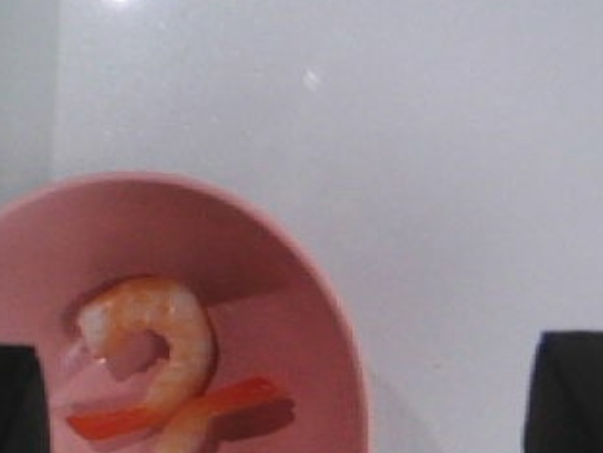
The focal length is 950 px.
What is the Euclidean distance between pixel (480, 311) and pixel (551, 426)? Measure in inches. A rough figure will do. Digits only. 8
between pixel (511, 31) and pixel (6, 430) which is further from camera pixel (511, 31)
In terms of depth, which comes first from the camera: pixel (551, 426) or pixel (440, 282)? pixel (551, 426)
